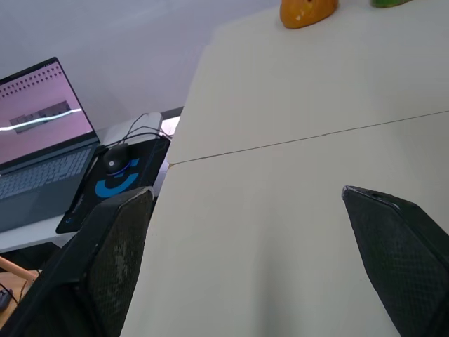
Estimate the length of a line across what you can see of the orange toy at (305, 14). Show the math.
Actual size ≈ 7.8 cm
Endpoints: (279, 14), (331, 14)
Size in pixels = 331 - 279 = 52 px
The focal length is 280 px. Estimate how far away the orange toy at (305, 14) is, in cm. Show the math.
Depth = focal length * actual size / size in pixels = 280 * 7.8 / 52 = 42.0 cm
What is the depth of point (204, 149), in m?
0.298
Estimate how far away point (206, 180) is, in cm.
26.3
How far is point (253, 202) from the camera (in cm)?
22.3
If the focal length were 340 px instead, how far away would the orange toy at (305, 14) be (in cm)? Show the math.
Depth = focal length * actual size / size in pixels = 340 * 7.8 / 52 = 51.0 cm
